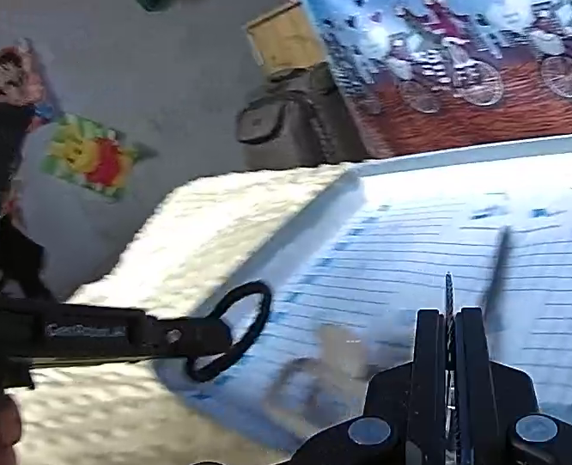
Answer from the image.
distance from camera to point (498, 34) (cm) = 85
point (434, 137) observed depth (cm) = 116
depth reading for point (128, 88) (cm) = 223
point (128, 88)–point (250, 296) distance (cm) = 208
